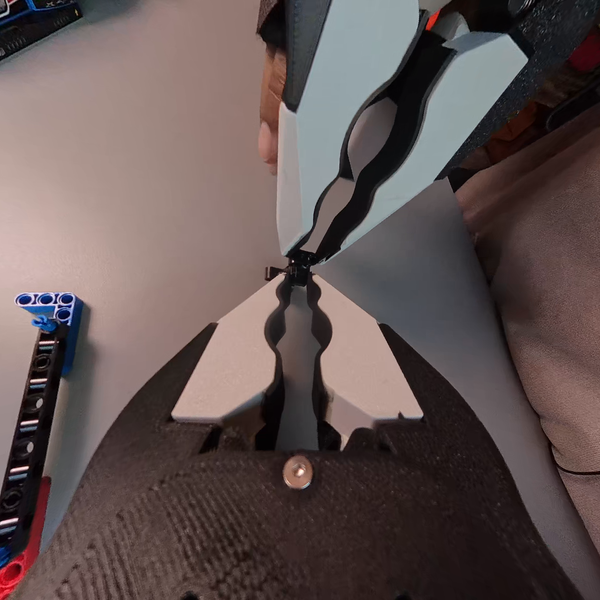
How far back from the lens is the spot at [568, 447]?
Somewhere near 0.162 m.

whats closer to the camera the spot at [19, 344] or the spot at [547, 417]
Pretty sure it's the spot at [19, 344].

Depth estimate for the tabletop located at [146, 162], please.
Roughly 0.175 m.

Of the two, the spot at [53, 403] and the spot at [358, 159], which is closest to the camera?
Pretty sure it's the spot at [53, 403].

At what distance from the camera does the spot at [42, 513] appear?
I'd say 0.100 m.

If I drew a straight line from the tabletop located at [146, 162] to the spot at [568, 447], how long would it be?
It's about 0.339 m.

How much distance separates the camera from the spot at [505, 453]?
Approximately 0.174 m.

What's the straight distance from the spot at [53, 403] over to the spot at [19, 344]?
About 0.038 m apart.

